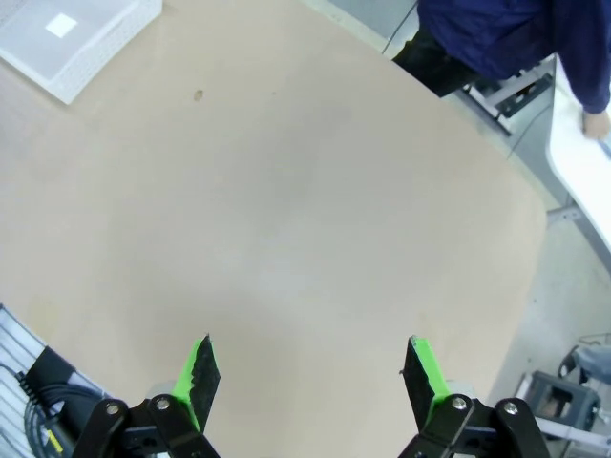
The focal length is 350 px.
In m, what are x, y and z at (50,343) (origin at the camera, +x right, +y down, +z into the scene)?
(-0.295, 0.117, 0.309)

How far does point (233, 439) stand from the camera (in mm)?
353

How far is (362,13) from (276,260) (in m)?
1.660

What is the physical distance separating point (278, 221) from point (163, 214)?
13.2cm

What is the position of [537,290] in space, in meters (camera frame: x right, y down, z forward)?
(1.331, 0.281, 1.682)

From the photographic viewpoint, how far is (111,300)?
33.8cm

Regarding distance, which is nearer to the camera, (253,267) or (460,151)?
(253,267)

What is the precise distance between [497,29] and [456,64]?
0.159 meters

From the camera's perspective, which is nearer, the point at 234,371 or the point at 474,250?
the point at 234,371

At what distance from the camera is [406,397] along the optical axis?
1.372 feet

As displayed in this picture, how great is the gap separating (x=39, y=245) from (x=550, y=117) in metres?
0.988

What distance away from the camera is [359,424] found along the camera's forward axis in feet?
1.299

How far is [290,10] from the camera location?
1.460 feet

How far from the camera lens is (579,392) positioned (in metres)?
1.233

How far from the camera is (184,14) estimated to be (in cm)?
40.0

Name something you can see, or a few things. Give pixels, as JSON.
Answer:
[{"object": "basket", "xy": [86, 43]}]

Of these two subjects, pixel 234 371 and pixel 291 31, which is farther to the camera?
pixel 291 31

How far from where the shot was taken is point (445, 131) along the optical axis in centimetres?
49.3
